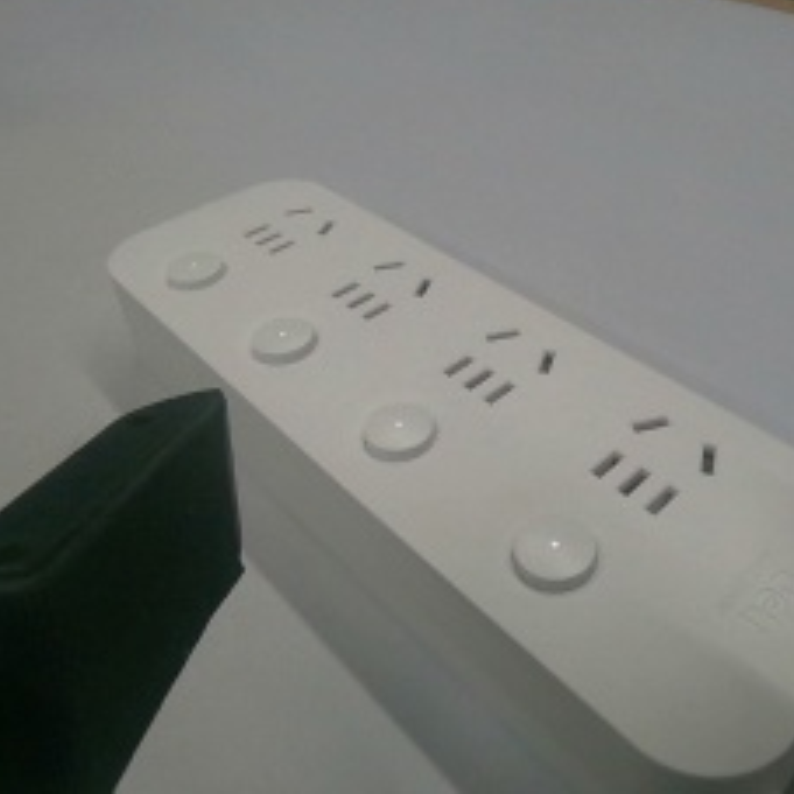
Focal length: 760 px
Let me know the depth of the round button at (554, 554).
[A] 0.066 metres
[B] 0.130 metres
[B] 0.130 metres
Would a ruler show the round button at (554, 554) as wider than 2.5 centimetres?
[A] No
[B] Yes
[A] No
